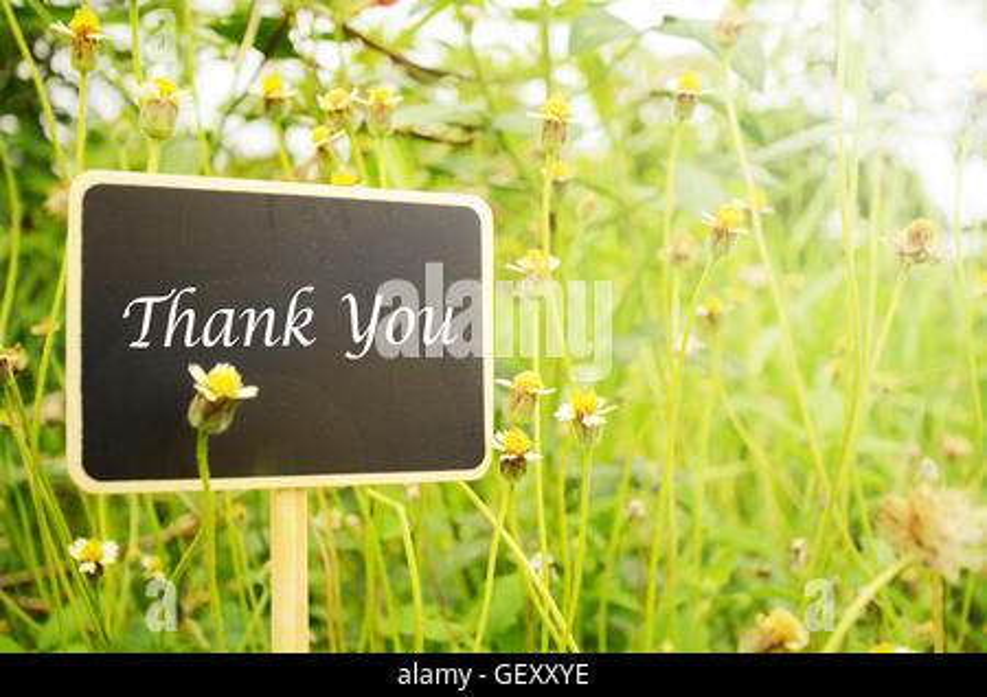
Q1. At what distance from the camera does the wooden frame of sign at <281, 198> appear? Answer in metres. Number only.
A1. 0.283

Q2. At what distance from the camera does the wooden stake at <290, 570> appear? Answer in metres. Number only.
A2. 0.275

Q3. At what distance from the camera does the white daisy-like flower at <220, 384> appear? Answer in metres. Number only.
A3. 0.242

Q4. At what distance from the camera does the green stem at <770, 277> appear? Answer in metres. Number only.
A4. 0.321

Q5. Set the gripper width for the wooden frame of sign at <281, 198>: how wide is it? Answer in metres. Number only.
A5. 0.098

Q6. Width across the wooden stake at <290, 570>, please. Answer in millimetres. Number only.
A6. 9

